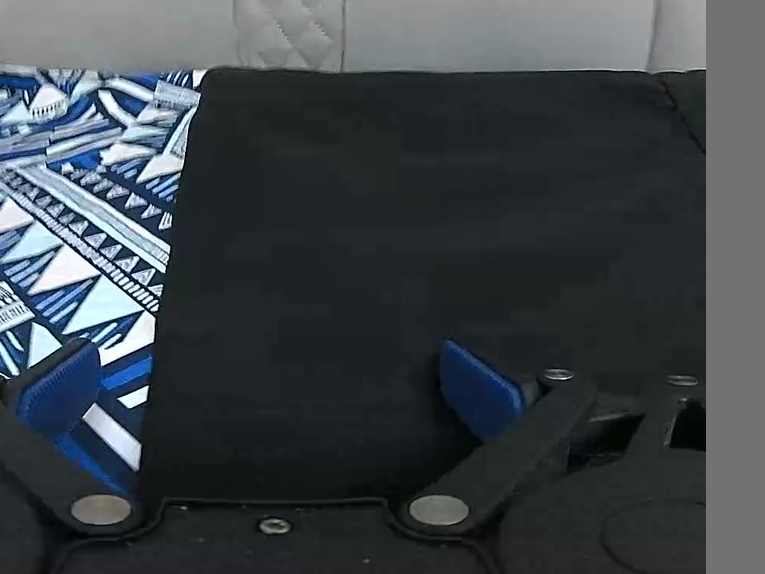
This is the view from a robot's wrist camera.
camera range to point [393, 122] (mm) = 278
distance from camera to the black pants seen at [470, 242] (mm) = 220
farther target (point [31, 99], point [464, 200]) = point [31, 99]
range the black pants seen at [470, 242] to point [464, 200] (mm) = 26
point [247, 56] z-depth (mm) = 429
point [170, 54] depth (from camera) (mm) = 426
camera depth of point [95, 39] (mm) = 417
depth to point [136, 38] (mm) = 418
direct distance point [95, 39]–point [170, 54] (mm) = 70
